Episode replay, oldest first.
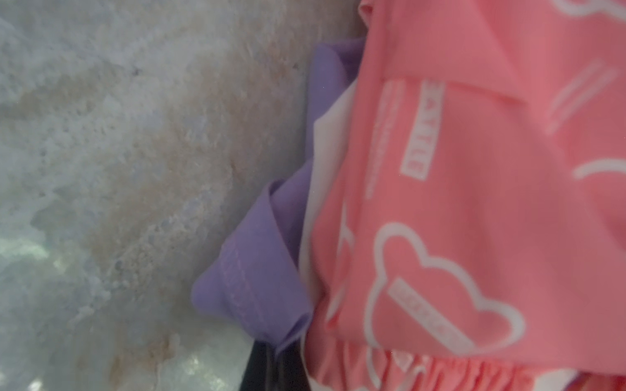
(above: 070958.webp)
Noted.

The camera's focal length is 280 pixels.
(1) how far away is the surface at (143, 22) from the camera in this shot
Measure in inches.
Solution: 2.9 inches, roughly.
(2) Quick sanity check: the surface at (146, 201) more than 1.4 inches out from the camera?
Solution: yes
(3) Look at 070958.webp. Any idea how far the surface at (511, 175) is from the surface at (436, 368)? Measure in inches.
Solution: Close to 2.4 inches.
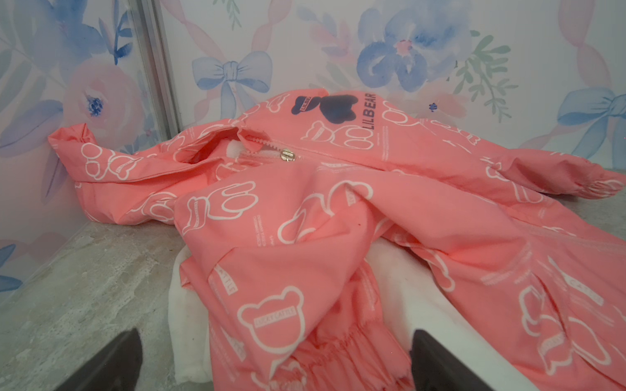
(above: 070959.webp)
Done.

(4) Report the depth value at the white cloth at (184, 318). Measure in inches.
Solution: Its depth is about 7.3 inches.
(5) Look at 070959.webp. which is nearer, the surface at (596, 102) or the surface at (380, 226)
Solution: It looks like the surface at (380, 226) is nearer.
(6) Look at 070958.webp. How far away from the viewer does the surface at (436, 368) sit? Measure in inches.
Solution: Roughly 3.5 inches from the viewpoint.
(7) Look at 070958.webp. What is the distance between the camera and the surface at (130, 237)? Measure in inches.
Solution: The depth is 3.1 inches.
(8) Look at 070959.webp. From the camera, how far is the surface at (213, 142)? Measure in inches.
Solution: 10.1 inches, roughly.
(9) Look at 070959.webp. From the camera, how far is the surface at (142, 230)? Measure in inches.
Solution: The surface at (142, 230) sits about 11.1 inches away.
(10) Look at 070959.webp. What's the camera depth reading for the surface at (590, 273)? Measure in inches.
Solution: The depth is 9.2 inches.
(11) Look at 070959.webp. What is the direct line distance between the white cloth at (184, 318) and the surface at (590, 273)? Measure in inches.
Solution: The distance is about 11.5 inches.
